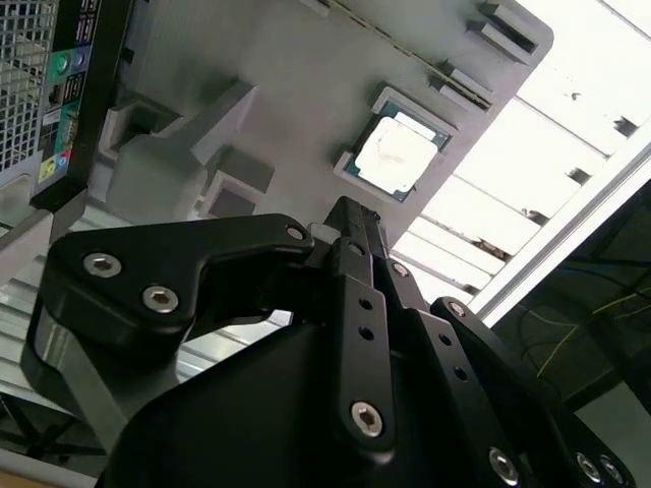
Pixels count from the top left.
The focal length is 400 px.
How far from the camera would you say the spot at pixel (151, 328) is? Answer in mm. 67 millimeters
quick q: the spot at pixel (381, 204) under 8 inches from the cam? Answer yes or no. no
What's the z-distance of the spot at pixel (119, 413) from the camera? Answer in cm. 6.3 centimeters
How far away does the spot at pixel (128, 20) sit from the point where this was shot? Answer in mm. 232 millimeters
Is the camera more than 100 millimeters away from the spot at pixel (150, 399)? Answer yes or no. no
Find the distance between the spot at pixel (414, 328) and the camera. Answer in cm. 10.0 centimeters
